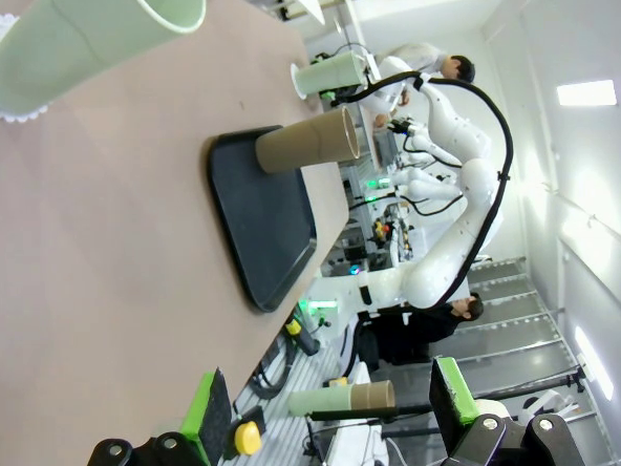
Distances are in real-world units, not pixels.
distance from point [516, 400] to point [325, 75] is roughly 3376 millimeters
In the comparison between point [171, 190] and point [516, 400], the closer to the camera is point [171, 190].
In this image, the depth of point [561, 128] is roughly 2880 millimeters.
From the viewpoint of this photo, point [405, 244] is 2785 millimeters away.
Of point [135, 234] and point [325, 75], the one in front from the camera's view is point [135, 234].
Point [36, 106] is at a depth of 219 millimeters.
